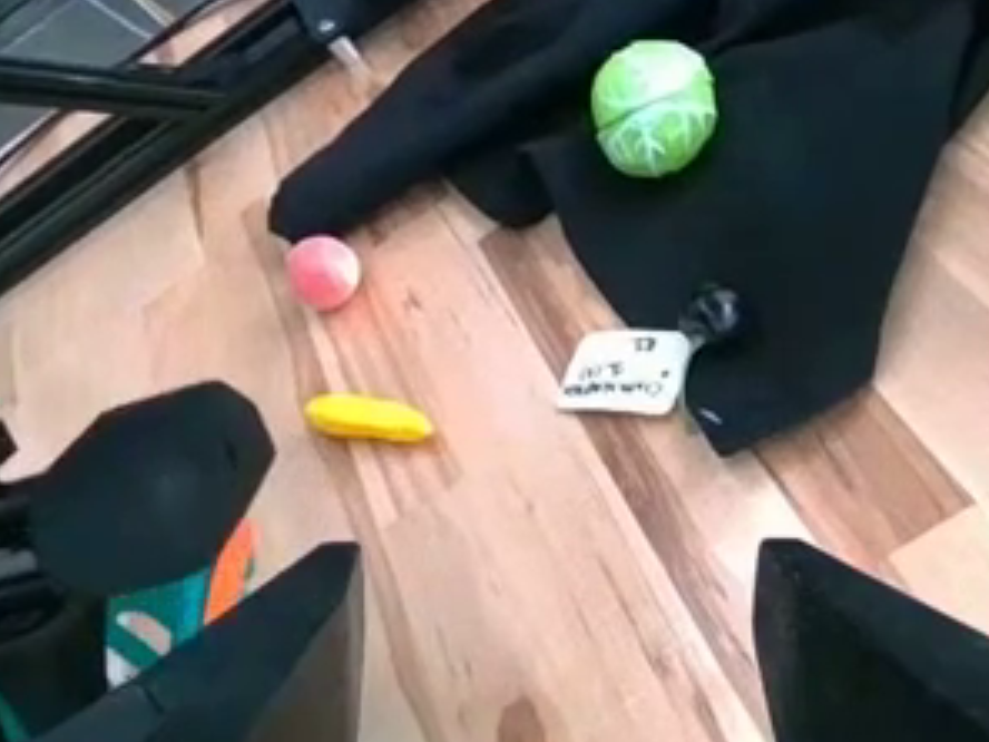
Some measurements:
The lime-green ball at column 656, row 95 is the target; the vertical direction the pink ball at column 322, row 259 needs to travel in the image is up.
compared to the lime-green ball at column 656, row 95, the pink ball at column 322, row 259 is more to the left in this shot.
